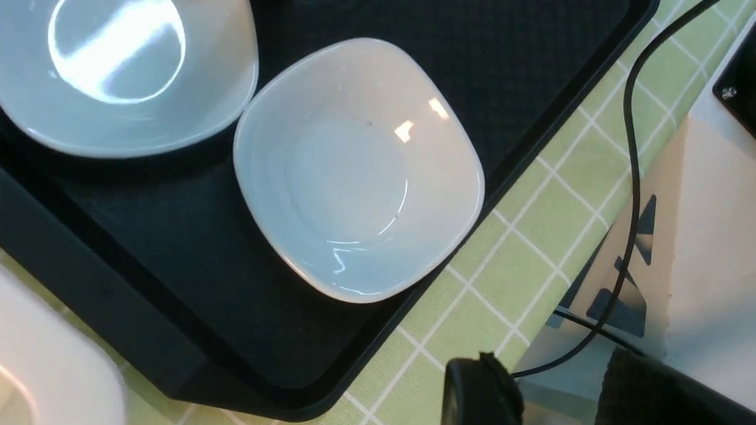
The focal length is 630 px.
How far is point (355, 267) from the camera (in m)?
0.326
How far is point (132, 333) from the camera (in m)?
0.281
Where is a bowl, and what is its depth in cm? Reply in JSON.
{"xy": [360, 170], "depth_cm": 34.6}
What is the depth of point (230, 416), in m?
0.319
